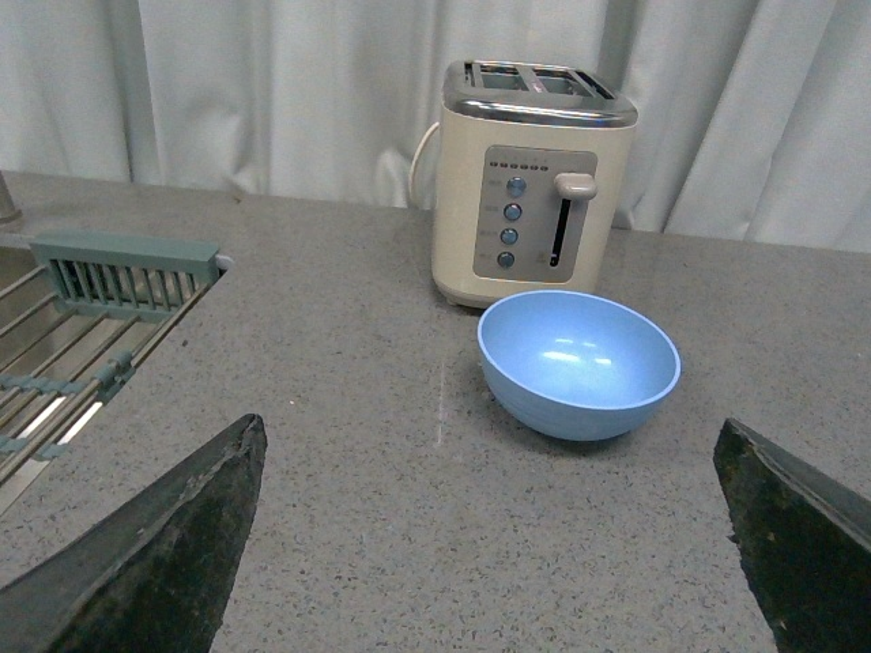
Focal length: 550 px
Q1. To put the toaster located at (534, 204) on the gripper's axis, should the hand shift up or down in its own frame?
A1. Down.

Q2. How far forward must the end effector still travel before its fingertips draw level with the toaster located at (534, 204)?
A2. About 340 millimeters.

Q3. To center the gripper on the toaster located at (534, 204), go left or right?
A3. Right.

